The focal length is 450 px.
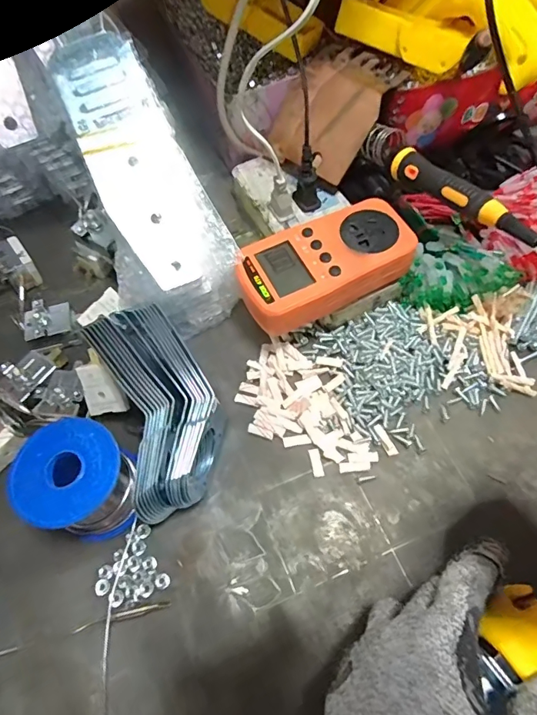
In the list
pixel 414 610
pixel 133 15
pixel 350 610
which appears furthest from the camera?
pixel 133 15

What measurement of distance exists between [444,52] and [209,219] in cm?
24.7

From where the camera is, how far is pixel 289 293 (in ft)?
1.024

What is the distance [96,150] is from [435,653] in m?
0.342

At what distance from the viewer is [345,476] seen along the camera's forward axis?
0.311m

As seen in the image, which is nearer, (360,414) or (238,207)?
(360,414)

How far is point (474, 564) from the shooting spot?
0.226m

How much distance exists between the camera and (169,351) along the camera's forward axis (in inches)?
11.76

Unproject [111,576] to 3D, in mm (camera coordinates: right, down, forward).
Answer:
(-99, 138, 284)

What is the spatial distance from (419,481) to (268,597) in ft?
0.413

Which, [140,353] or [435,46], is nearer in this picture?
[140,353]

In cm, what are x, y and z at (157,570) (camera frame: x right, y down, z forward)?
(-7.1, 13.6, 28.8)

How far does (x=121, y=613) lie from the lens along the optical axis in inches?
10.73

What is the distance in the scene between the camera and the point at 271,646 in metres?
0.266

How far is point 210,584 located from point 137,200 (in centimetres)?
25.7

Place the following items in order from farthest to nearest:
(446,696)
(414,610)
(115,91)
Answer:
(115,91)
(414,610)
(446,696)

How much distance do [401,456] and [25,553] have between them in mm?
262

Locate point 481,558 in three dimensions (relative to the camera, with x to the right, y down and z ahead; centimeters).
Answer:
(11.0, 10.4, 23.2)

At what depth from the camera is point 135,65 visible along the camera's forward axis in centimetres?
30.3

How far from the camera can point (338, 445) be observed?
32.0cm

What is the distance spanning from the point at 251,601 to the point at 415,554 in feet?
0.353

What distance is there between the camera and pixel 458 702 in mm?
174

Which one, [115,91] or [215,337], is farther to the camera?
[215,337]
